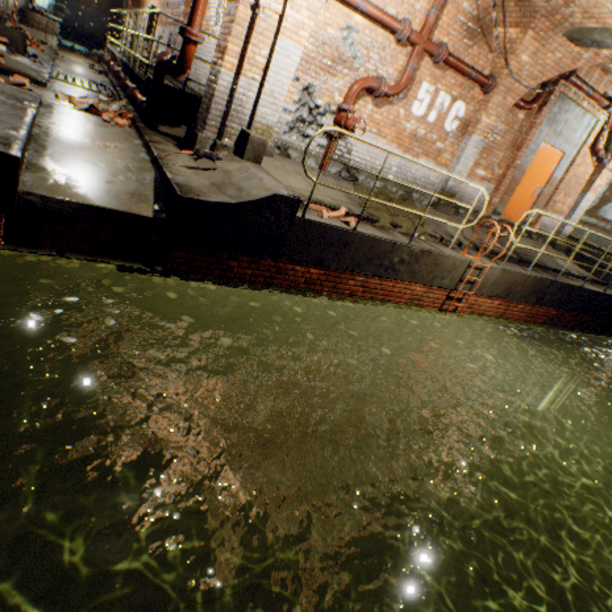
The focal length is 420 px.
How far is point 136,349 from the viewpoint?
6.43 m

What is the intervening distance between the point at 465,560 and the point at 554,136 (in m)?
10.1

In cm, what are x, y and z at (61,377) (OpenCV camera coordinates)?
(-359, 103, 614)

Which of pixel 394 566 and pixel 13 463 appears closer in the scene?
pixel 13 463

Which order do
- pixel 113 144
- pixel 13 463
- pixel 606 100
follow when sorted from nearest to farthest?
pixel 13 463 < pixel 113 144 < pixel 606 100

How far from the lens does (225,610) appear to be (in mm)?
6205

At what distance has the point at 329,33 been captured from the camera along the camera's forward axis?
279 inches

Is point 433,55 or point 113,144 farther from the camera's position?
point 433,55

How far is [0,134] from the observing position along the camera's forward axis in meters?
4.59

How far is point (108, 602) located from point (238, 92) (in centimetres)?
770

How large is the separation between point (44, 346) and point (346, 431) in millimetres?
6191

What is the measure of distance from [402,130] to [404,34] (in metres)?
1.80

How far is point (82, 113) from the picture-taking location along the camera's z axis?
310 inches

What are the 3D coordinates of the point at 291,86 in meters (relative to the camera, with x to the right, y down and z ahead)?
(-0.26, -3.89, 7.30)

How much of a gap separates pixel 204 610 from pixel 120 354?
3.83 m

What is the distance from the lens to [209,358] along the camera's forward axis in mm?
6897

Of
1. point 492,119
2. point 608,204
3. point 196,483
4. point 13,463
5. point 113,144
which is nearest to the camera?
point 13,463

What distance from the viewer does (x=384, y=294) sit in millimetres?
7864

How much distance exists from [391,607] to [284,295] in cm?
558

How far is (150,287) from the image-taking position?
598cm

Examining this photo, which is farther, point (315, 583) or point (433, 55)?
point (433, 55)

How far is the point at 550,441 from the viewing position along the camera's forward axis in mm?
13405

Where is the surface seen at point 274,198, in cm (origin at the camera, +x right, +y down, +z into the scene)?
(-44, -150, 574)
